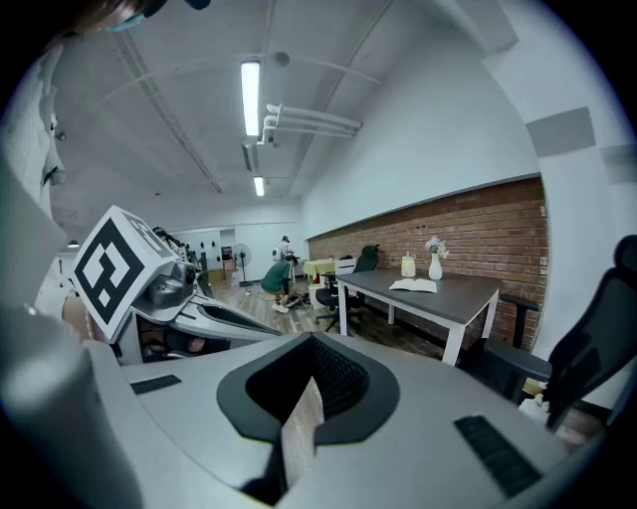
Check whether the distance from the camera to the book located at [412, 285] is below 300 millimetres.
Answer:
nope
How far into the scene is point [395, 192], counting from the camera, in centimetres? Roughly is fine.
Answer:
144 centimetres, roughly.
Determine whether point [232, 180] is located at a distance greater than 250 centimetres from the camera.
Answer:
yep
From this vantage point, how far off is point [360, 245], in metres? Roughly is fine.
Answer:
Maybe 2.44 metres.
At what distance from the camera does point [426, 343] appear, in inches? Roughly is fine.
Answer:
Maybe 48 inches.
